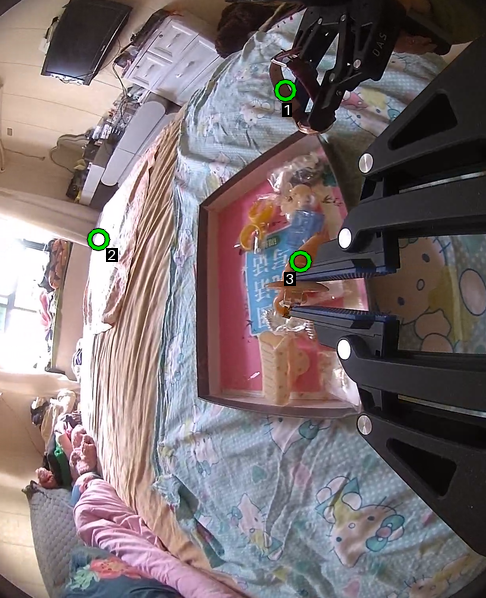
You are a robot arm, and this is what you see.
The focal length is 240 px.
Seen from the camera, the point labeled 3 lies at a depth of 133mm.
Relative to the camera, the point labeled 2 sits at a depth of 1356mm.
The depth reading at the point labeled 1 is 143mm.
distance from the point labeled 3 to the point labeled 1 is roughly 149mm
